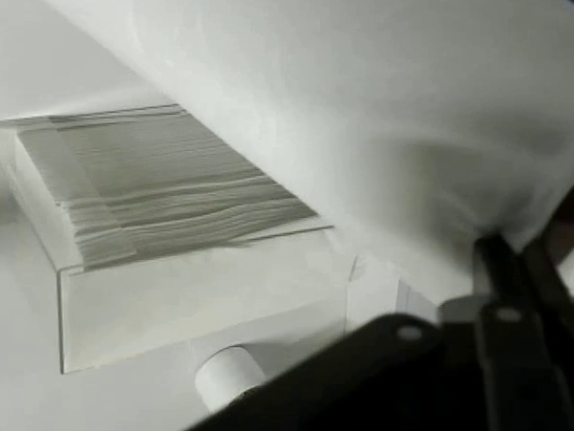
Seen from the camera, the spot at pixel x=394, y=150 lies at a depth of 0.163 m.
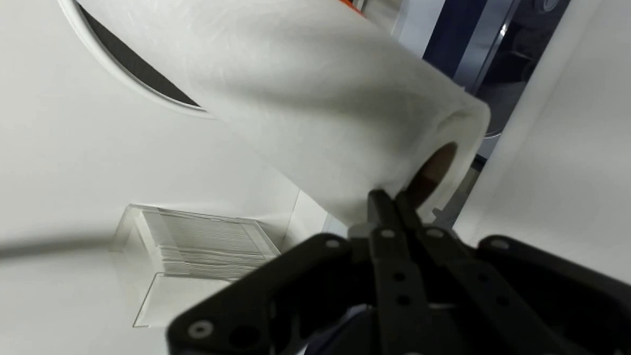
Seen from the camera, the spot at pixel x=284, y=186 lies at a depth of 0.834 m.
